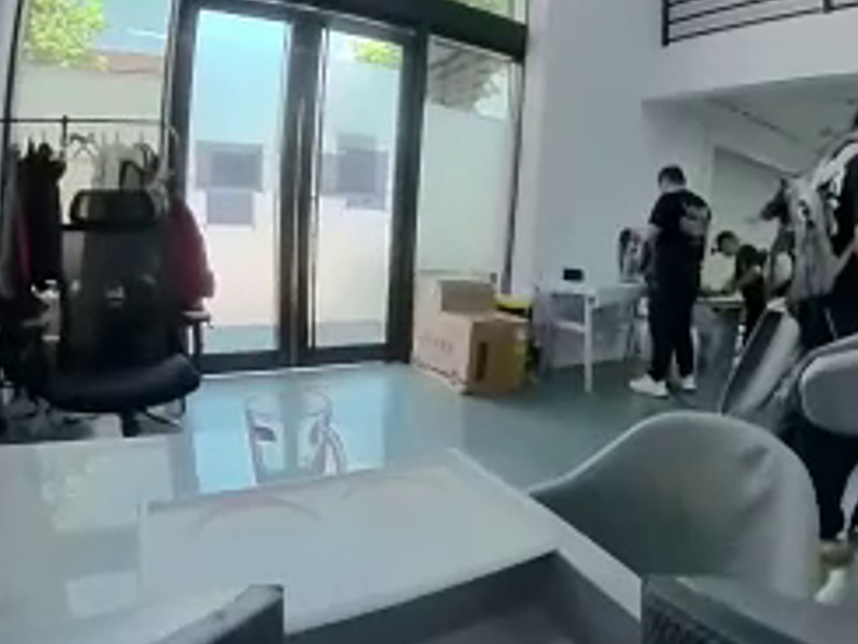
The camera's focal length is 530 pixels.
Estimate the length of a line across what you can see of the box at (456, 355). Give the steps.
Real span ≈ 74.3 cm
Edge pixels: (414, 355), (523, 355)
Span in the image = 523 - 414 = 109 px
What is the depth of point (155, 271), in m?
2.055
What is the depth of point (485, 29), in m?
3.703
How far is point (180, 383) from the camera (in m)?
1.673
